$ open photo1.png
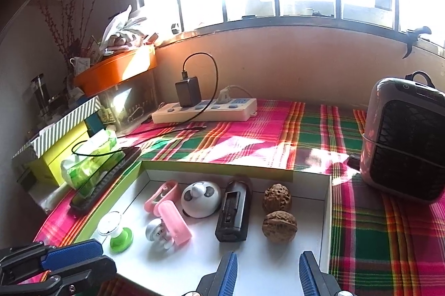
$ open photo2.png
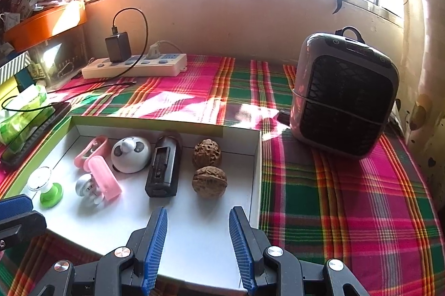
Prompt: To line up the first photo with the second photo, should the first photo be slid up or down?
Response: Up.

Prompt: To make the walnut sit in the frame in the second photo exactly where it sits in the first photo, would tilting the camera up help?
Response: Yes.

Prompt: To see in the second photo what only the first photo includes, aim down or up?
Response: Up.

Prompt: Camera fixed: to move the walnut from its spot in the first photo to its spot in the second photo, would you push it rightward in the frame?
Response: No.

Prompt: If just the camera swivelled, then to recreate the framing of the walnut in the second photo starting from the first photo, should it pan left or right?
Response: Right.

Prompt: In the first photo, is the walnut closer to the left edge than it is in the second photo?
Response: No.

